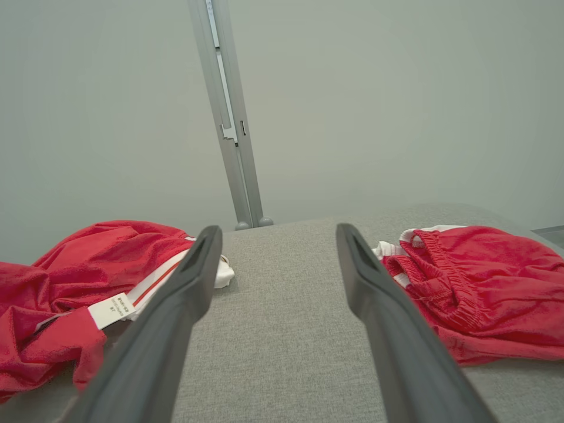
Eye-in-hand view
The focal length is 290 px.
Ranking pixel 86,356 and pixel 71,23 by distance from the camera, which comes out farther? Tell me briefly.
Pixel 71,23 is the more distant one.
Pixel 67,222 — depth? Tell me briefly.
Its depth is about 0.741 m.
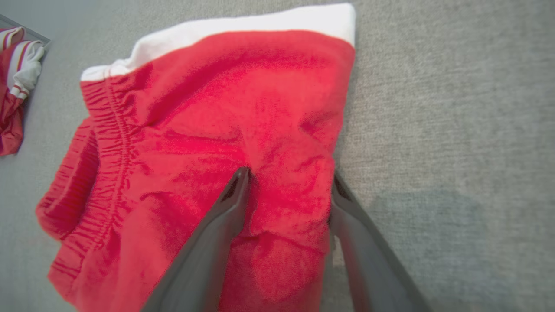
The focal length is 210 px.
Pixel 304,289 — depth? Tell me briefly.
Its depth is about 0.086 m.
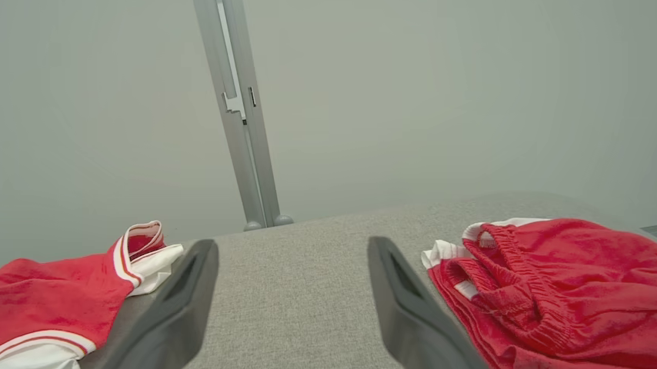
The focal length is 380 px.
Pixel 541,211 — depth? Tell me briefly.
Its depth is about 0.461 m.
